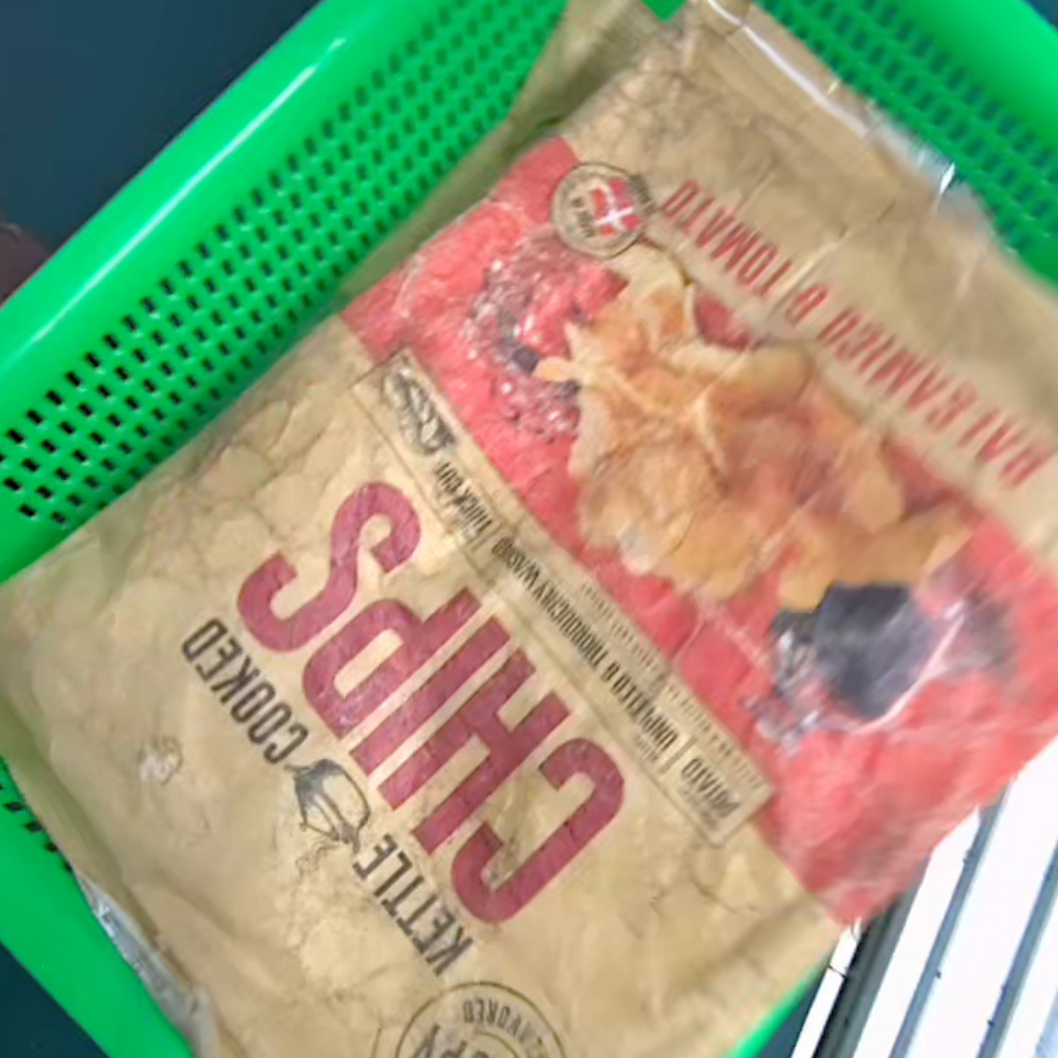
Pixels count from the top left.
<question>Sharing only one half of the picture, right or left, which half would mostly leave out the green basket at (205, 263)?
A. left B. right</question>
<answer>B.</answer>
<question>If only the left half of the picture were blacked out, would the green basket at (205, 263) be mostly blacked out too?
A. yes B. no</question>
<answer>A.</answer>
